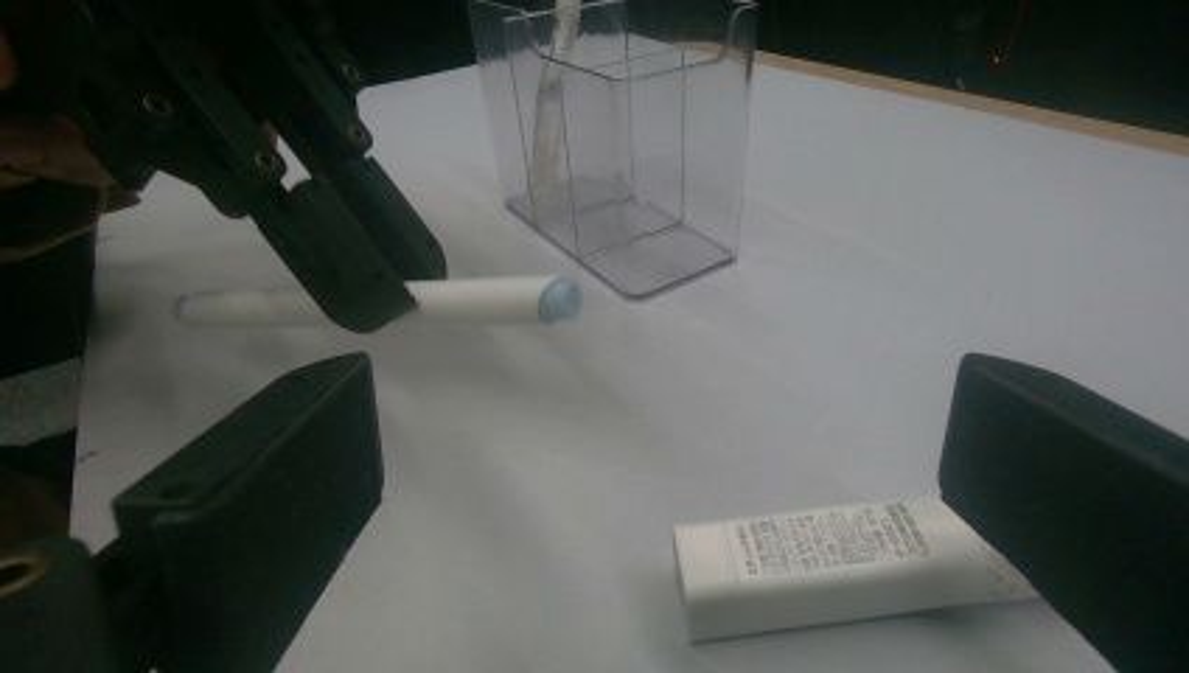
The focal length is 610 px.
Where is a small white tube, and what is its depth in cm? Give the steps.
Position in the image: (873, 559)
Opposite edges: (846, 505), (860, 619)
Size in pixels = sqrt((860 - 846)^2 + (619 - 505)^2) = 115 px
Actual size: about 2.4 cm
Distance = focal length * actual size / size in pixels = 610 * 2.4 / 115 = 12.7 cm
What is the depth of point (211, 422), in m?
0.206
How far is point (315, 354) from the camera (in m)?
0.235
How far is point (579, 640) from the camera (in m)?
0.140
